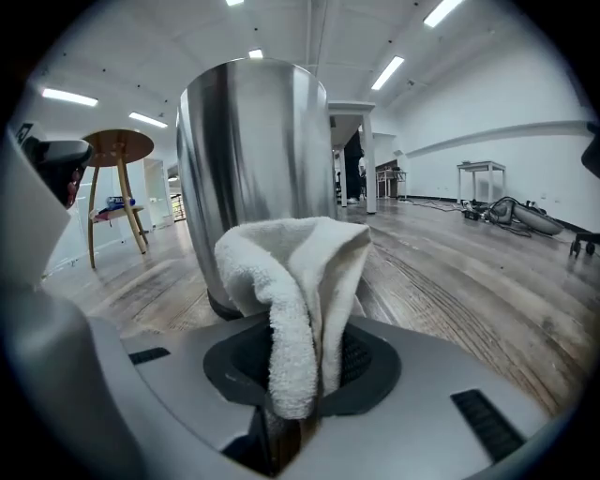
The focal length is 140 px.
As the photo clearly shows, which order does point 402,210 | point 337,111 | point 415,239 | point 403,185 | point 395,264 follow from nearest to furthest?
point 395,264 < point 415,239 < point 337,111 < point 402,210 < point 403,185

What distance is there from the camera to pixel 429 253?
27.7 centimetres

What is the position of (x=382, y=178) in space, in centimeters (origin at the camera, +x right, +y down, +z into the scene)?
(222.4, -176.7, 347.8)

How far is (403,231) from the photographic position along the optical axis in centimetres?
47.3

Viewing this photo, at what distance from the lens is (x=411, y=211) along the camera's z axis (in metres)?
0.974

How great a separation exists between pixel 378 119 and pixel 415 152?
1.586 metres

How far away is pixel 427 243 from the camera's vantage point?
336 mm

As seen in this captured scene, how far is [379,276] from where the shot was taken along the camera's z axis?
233 millimetres

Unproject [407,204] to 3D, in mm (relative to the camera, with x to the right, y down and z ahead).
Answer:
(1315, -462, 1515)

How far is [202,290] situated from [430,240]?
61.1 centimetres

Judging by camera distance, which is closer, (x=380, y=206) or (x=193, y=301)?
(x=193, y=301)

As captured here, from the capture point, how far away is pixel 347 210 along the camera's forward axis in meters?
1.303

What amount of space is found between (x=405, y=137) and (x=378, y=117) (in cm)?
107.5

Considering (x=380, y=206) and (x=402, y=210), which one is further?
(x=380, y=206)

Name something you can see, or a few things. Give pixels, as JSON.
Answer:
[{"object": "cloth", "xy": [295, 300]}]

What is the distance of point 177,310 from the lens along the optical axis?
0.171 metres

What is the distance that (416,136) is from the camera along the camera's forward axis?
9.433ft

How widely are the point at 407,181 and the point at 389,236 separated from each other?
5205mm
